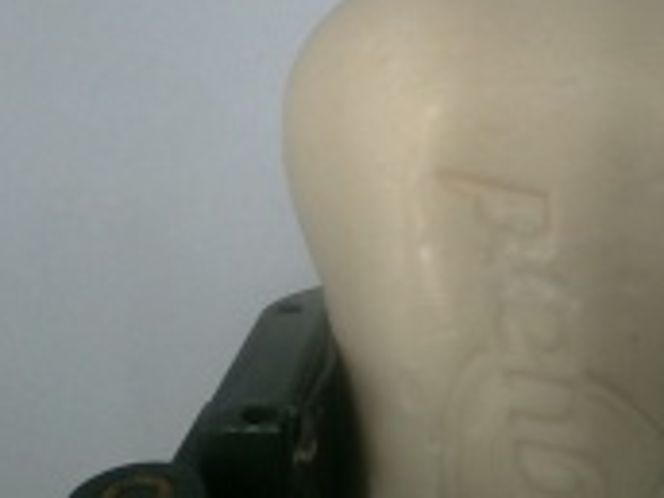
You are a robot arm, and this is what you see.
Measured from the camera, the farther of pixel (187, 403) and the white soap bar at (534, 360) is pixel (187, 403).
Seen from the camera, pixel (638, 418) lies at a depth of 2.6 inches.
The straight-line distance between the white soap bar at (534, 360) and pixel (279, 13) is 6.2 inches.
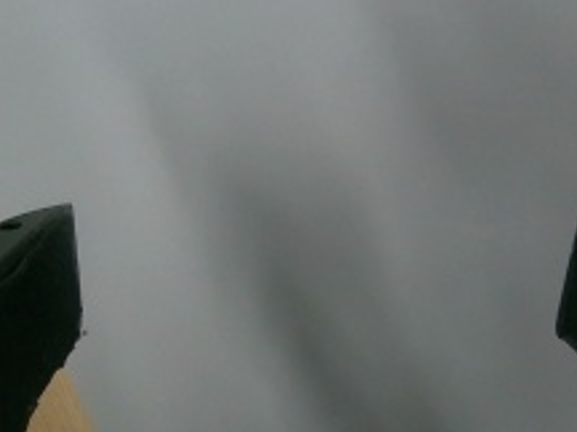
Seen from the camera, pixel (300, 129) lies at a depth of 6.0 inches.
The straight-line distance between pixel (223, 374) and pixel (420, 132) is 3.2 inches.
